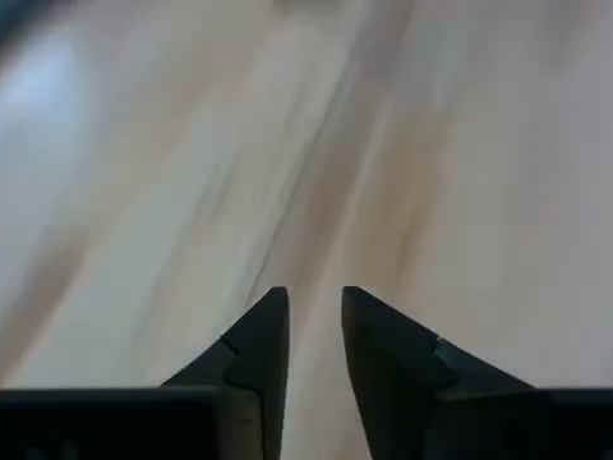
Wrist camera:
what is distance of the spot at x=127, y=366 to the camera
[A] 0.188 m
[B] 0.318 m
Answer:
[A] 0.188 m
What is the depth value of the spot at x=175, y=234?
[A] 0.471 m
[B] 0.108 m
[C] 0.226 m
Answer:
[C] 0.226 m
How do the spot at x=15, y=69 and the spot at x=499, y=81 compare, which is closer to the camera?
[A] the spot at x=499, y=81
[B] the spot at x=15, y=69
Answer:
[A] the spot at x=499, y=81
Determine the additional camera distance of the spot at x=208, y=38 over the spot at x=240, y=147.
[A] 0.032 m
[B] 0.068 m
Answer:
[B] 0.068 m
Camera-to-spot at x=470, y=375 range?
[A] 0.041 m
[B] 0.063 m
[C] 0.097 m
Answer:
[B] 0.063 m
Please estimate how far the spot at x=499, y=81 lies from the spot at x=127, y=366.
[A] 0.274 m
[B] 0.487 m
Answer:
[A] 0.274 m
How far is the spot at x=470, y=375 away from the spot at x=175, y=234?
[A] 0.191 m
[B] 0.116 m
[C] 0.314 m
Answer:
[A] 0.191 m
